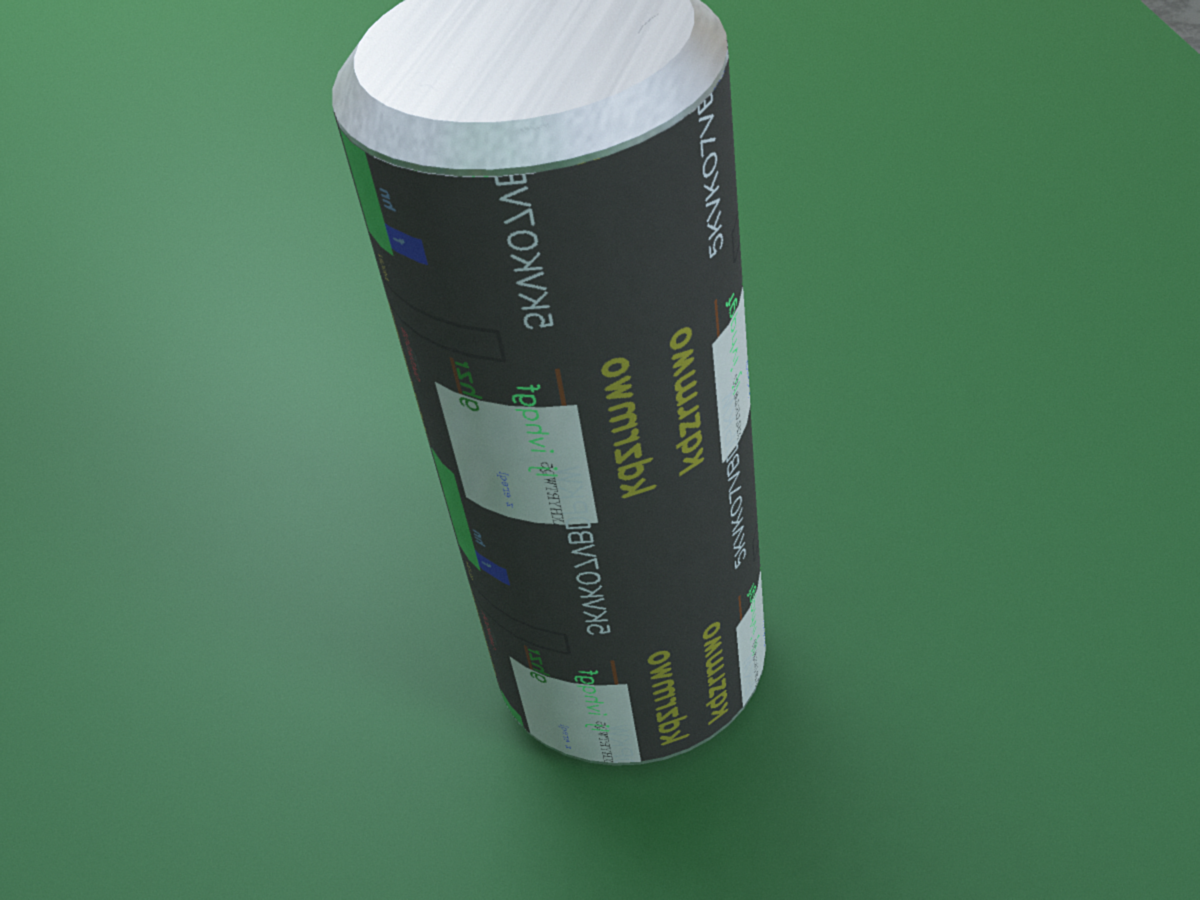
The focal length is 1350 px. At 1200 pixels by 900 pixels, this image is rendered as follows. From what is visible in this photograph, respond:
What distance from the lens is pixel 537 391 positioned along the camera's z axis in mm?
184

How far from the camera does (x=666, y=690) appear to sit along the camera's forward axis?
232mm

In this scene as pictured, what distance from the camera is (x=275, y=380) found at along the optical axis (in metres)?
0.348

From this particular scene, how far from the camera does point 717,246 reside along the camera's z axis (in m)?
0.183

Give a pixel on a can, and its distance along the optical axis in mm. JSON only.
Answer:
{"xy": [575, 347], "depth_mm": 179}

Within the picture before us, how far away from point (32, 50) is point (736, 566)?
0.414 meters

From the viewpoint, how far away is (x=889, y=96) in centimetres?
41.3

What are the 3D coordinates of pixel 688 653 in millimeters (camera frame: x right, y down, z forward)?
(15, 35, 228)

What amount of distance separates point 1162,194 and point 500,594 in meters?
0.234

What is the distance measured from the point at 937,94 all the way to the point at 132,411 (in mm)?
252

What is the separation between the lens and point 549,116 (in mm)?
160

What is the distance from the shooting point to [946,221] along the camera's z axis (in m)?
0.362

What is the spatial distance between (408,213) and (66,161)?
12.74 inches

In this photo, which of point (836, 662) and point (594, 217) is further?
point (836, 662)

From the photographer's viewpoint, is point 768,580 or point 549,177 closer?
point 549,177

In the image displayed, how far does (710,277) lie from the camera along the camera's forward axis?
0.184 meters

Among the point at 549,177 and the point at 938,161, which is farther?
the point at 938,161

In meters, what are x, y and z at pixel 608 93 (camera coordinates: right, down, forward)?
(0.001, -0.043, 0.162)
